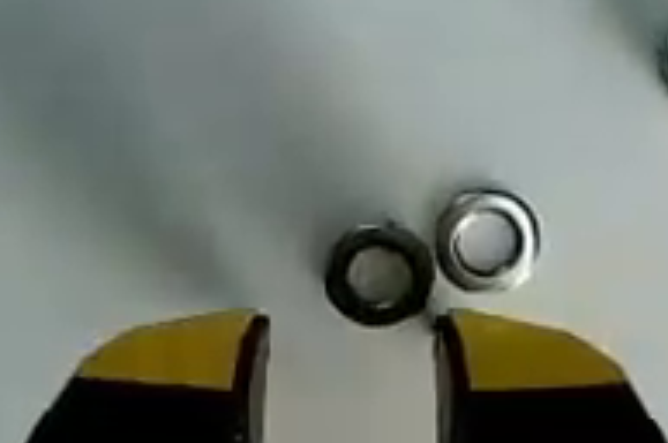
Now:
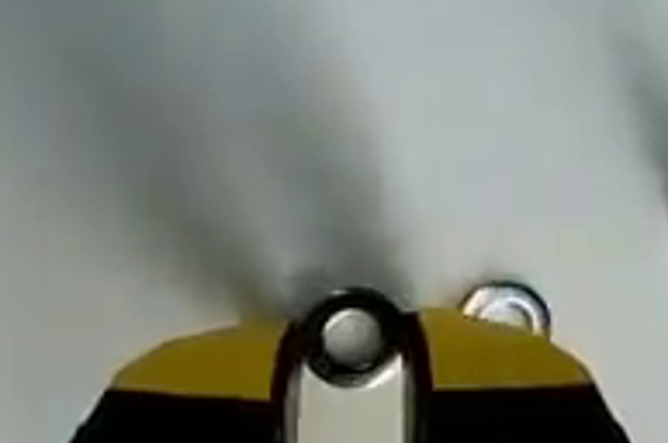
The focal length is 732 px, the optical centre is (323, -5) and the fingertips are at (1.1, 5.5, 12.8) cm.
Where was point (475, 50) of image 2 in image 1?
out of view
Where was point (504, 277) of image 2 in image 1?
[484, 185]
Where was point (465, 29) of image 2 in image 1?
out of view
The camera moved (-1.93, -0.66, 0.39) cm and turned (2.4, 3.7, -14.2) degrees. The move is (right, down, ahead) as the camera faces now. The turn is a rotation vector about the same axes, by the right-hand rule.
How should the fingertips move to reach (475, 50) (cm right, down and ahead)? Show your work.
In image 1: out of view, so can't triangulate
Depth by eye ≈ 13.6 cm
Right of the camera = (x - centre x) * depth / focal length = (475 - 323) * 13.6 / 732 = 2.8 cm
Down from the camera = (y - centre y) * depth / focal length = (50 - (-5)) * 13.6 / 732 = 1.0 cm
From the fingertips = (right, down, depth) - fingertips = (2.8, 1.0, 13.6) - (1.1, 5.5, 12.8) = (1.7, -4.5, 0.8) cm
Would the fingertips close on that exact spot? no
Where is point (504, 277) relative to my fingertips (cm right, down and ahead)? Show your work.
In image 1: (484, 185)
Lens distortion: significant, but it mostly cancels in the depth
Corrected for the turn = (484, 185) rotated by (-2.4, -3.7, 14.2) degrees = (382, 244)
Parallax in x = 382 - 504 = -122 px
Pixels from centre = 382 - 323 = 59 px
Depth = (focal length * move right - pixels from centre * move ahead) / parallax = (732 * (-1.93) - 59 * 0.39) / (-122) = (-1412.76 - 23.01) / (-122) = -1435.77 / (-122) = 11.8 cm
Right of the camera ≈ 3.1 cm
Down from the camera ≈ 4.9 cm
From the fingertips = (right, down, depth) - fingertips = (3.1, 4.9, 11.8) - (1.1, 5.5, 12.8) = (2.0, -0.6, -1.0) cm
Would the fingertips close on that exact spot? yes
